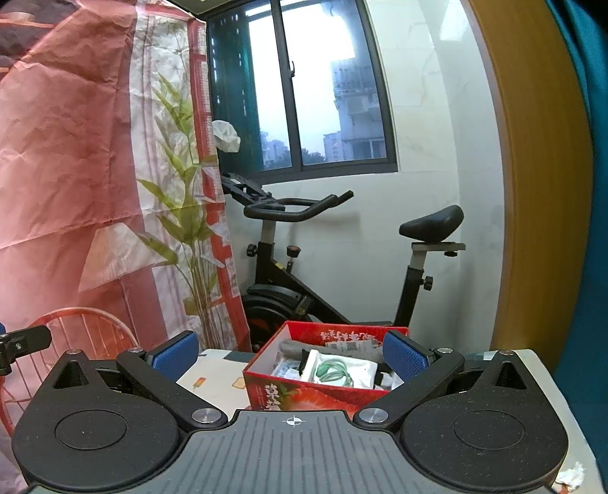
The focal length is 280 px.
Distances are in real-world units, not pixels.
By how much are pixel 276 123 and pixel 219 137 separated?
1.067ft

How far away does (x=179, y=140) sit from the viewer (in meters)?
0.75

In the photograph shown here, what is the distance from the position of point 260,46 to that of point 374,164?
3.393ft

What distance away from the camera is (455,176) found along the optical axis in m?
1.06

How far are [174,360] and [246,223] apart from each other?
136.7cm

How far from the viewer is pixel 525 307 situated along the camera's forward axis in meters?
0.56

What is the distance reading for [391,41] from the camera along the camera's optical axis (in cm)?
95.1

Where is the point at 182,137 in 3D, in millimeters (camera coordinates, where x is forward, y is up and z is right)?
(764, 394, -335)

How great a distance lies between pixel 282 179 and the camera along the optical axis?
1441mm

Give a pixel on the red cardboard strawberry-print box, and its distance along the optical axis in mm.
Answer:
[304,390], 473 mm

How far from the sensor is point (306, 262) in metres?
1.40

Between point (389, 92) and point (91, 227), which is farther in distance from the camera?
point (389, 92)

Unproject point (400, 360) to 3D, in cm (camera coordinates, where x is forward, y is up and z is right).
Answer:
(11.0, -4.0, 4.6)

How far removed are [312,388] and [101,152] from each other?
0.66 meters

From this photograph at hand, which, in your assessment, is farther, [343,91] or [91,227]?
[343,91]

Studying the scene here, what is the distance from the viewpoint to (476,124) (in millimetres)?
706

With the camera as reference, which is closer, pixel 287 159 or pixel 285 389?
pixel 285 389

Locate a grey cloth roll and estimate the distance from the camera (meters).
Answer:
[294, 347], 0.649 meters

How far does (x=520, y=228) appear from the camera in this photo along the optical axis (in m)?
0.53
